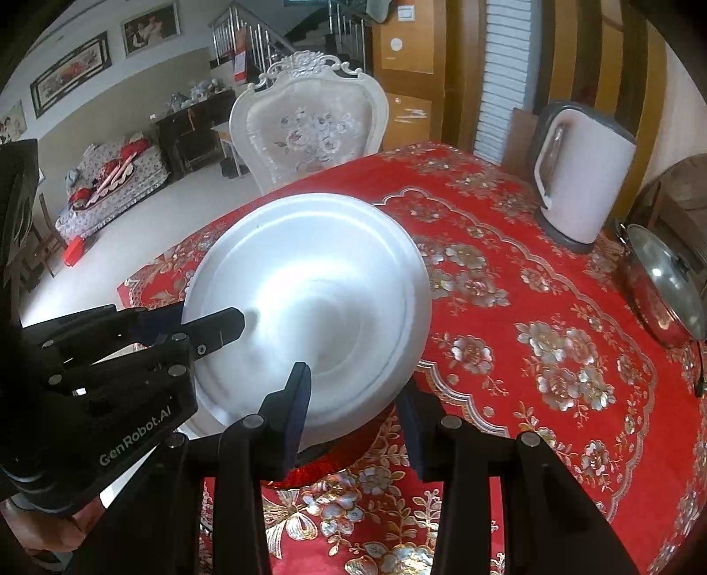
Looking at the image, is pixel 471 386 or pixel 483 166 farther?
pixel 483 166

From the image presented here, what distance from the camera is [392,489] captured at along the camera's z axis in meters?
0.185

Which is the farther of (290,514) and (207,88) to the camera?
(207,88)

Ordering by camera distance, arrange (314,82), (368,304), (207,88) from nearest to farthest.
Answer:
(368,304) → (314,82) → (207,88)

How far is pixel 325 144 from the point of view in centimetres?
75.0

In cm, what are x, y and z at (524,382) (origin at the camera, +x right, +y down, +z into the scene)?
(18.1, 8.4, 23.2)

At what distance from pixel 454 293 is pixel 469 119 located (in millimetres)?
960

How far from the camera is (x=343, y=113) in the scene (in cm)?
68.4

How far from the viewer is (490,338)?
10.55 inches

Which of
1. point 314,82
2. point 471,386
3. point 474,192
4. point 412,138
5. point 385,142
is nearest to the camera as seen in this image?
point 471,386

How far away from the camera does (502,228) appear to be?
15.27 inches

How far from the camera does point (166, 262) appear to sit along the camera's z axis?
14.87 inches

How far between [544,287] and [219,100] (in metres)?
3.368

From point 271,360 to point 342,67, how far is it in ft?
2.763

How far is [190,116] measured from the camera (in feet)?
6.752

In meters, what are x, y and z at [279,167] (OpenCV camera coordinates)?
(-0.223, -0.420, 0.767)

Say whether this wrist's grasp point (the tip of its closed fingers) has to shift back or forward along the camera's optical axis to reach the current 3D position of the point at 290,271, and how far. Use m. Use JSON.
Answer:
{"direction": "forward", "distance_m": 0.036}

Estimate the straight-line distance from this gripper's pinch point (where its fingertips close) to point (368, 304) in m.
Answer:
0.040

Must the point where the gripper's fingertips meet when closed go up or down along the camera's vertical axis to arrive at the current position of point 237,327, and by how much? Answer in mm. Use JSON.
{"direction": "up", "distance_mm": 21}

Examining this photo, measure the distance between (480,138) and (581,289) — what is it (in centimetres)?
88.9

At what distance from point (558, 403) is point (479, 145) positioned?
1072mm

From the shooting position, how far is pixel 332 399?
0.410ft

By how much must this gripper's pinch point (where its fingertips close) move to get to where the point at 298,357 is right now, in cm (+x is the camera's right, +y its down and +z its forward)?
(-3.1, -0.4, 2.5)

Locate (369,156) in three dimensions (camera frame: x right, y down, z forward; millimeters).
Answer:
(44, -334, 569)

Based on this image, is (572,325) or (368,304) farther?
(572,325)

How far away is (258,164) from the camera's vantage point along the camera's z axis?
0.738m

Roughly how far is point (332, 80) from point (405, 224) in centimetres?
59.0
